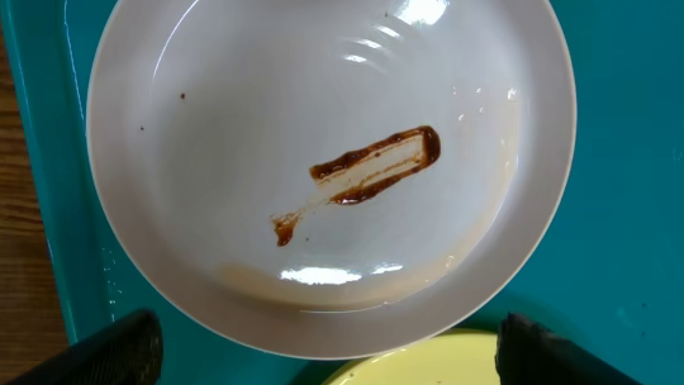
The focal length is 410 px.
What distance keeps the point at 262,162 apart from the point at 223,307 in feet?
0.214

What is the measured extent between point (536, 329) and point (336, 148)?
10.7 centimetres

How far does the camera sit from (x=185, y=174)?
169mm

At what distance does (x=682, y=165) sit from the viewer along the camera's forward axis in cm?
18.7

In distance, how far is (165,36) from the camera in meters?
0.153

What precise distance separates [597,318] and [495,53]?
0.145 metres

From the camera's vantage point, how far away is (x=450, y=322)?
17.4 centimetres

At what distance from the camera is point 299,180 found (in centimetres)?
17.4

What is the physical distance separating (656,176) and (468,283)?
10.1 centimetres

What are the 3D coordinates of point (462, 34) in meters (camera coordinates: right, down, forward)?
(0.047, -0.061, 0.159)

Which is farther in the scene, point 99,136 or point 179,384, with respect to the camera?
point 179,384

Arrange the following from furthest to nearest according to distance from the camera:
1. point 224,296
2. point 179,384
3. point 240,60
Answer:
point 179,384, point 224,296, point 240,60

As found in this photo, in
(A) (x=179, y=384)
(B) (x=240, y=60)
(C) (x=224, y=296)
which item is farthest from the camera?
(A) (x=179, y=384)

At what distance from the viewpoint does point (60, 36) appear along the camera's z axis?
0.499 ft

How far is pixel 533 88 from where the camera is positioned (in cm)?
16.1

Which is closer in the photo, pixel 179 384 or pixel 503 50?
pixel 503 50

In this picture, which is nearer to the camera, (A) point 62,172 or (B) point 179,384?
(A) point 62,172

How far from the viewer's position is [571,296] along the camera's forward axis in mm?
205

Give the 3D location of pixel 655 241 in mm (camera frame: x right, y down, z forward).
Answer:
(149, 23, 199)

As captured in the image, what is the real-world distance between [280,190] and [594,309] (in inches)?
6.57

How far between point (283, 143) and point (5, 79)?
11.3cm

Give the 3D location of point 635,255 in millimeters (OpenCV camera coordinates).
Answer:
(141, 30, 200)

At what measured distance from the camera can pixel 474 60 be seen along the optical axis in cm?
16.2
